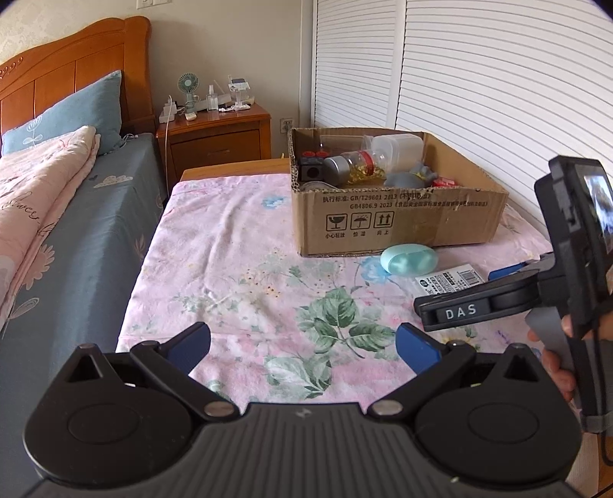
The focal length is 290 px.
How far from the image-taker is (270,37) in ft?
3.77

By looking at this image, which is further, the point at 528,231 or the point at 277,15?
the point at 277,15

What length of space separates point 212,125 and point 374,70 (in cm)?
65.4

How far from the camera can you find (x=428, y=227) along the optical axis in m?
0.28

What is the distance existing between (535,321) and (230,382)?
0.779 ft

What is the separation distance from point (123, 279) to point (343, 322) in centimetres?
47.7

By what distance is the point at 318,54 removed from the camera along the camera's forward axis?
1201 mm

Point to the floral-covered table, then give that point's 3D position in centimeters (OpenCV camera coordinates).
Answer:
(238, 268), at (-6.6, 1.1, 28.8)

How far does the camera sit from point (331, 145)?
42.7cm

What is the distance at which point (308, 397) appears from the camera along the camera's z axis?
18.7 cm

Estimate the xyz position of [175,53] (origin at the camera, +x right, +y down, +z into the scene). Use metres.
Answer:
(-0.621, -0.995, 1.019)

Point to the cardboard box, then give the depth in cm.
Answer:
[399,218], 27.5 cm

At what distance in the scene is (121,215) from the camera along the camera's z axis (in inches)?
22.00

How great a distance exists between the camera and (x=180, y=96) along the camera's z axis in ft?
3.82

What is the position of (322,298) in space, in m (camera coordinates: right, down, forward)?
(0.018, 0.037, 0.258)

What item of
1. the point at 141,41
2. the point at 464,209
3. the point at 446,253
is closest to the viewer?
the point at 464,209

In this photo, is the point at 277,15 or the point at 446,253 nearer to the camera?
the point at 446,253

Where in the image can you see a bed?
(58, 215)

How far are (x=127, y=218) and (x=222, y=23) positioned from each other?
114.6 cm

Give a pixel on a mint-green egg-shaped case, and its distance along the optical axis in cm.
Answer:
[408,259], 25.8 cm

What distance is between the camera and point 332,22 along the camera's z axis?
972 mm

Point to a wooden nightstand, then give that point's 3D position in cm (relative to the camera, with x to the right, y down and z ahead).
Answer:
[218, 134], at (-34.0, -49.7, 104.5)
